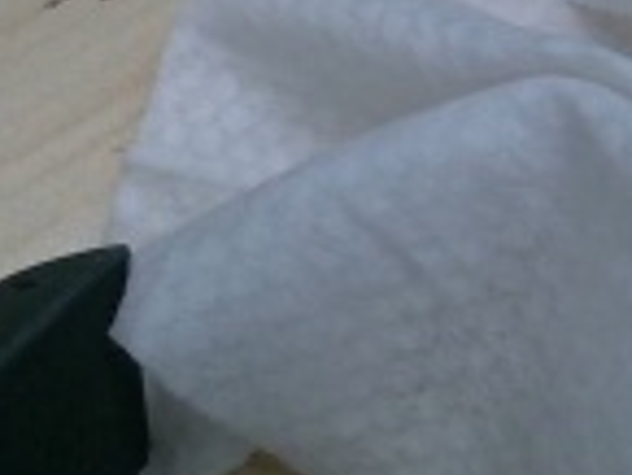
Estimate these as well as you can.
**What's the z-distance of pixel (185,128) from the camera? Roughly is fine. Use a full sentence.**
From the lens, pixel (185,128) is about 10cm away.

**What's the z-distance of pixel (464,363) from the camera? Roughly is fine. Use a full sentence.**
From the lens, pixel (464,363) is about 9cm away.

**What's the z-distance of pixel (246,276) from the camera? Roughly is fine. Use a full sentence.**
From the lens, pixel (246,276) is about 8cm away.

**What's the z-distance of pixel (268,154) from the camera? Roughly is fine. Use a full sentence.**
From the lens, pixel (268,154) is about 10cm away.

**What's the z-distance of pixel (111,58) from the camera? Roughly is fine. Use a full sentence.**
From the lens, pixel (111,58) is about 13cm away.

